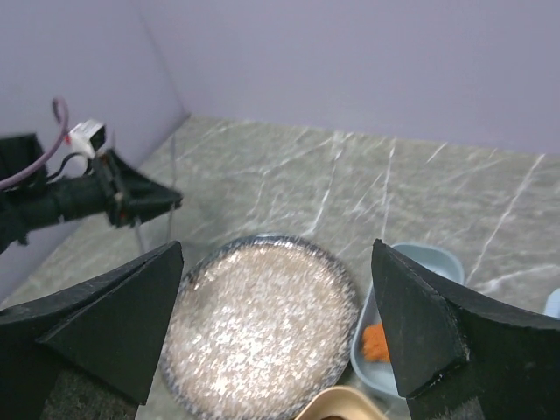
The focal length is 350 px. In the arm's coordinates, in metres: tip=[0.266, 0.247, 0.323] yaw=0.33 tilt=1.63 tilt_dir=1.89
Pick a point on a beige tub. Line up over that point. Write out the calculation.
Beige tub: pixel (346, 402)
Going straight down, the gripper lands at: (351, 418)
Offset right in the picture ≈ -0.001 m
Offset up in the picture ≈ 0.012 m
Picture right, in the arm's axes = (cos(yaw), sin(yaw)) = (cos(0.33), sin(0.33)) = (0.946, 0.324)
Picture up, in the arm's axes = (-sin(yaw), cos(yaw)) = (-0.324, 0.946)
Move = offset right × picture right + offset up × picture up = -0.001 × (0.946, 0.324) + 0.012 × (-0.324, 0.946) = (-0.005, 0.011) m
New position = tip + move = (0.266, 0.247) + (-0.005, 0.011) = (0.261, 0.258) m
Distance to move = √((-0.005)² + 0.011²) = 0.012 m
Lined up already (within 0.02 m)? 0.012 < 0.02, so yes
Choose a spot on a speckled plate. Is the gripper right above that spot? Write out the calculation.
Speckled plate: pixel (265, 315)
Going straight down, the gripper lands at: (351, 418)
Offset right in the picture ≈ -0.101 m
Offset up in the picture ≈ 0.128 m
Picture right, in the arm's axes = (cos(yaw), sin(yaw)) = (cos(0.33), sin(0.33)) = (0.946, 0.324)
Picture up, in the arm's axes = (-sin(yaw), cos(yaw)) = (-0.324, 0.946)
Move = offset right × picture right + offset up × picture up = -0.101 × (0.946, 0.324) + 0.128 × (-0.324, 0.946) = (-0.137, 0.088) m
New position = tip + move = (0.266, 0.247) + (-0.137, 0.088) = (0.129, 0.335) m
Distance to move = √((-0.137)² + 0.088²) = 0.163 m
Lined up (within 0.02 m)? 0.163 ≥ 0.02, so no
